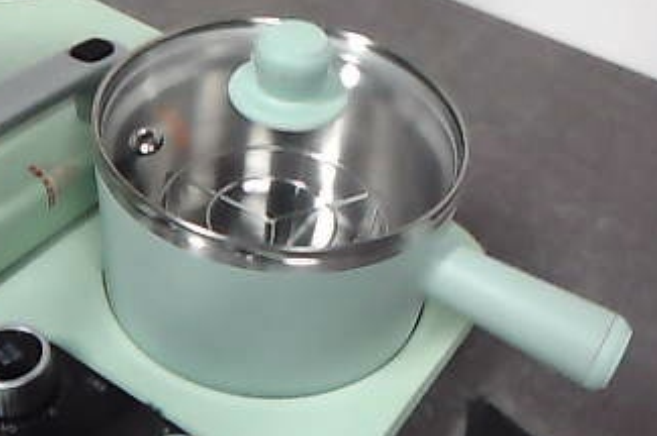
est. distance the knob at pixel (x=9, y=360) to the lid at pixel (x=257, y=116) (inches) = 5
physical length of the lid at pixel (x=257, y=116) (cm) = 15
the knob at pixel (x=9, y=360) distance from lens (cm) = 36
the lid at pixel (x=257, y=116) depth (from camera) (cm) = 35
